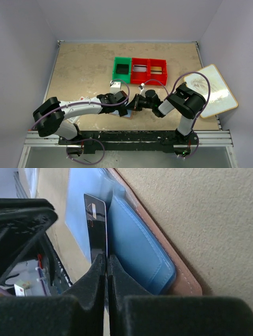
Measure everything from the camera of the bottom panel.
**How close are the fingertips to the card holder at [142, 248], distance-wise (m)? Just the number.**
0.037

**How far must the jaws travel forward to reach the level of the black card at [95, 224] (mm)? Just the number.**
26

